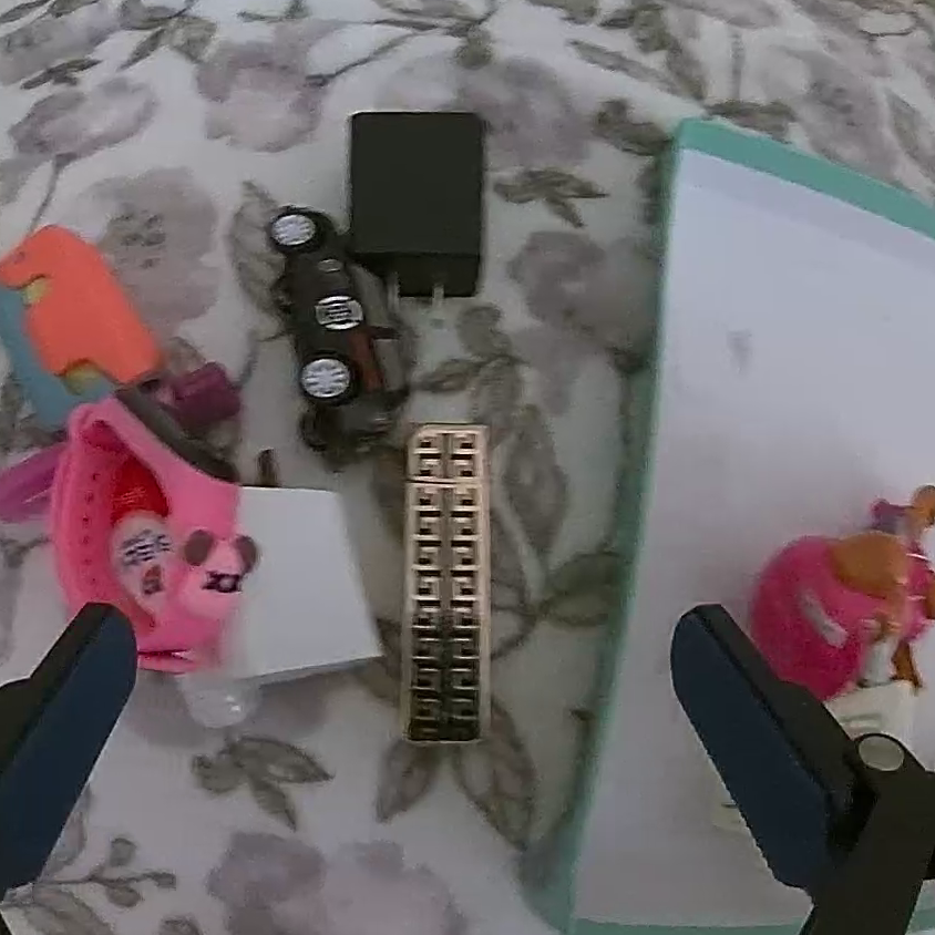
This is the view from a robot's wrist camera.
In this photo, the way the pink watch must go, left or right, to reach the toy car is right.
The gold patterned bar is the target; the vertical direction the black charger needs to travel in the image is down.
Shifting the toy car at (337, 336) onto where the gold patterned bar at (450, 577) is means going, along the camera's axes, 0.027 metres right, 0.059 metres down and 0.005 metres back.
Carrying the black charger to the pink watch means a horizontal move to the left in the frame.
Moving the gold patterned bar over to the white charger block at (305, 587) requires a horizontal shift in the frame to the left.
